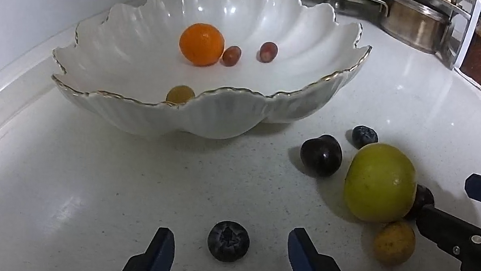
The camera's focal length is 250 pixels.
Would lifting the green apple straight up in the picture leave it on the right side of the image?
Yes
Suppose I rotate this shot 90° clockwise to make it portrait. Will the green apple sit higher or lower in the frame than the blueberry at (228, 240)?
Lower
Calling sorted(objects, key=lambda o: o.y) on pixel coordinates with y pointing down, which is last, the green apple or the blueberry?
The blueberry
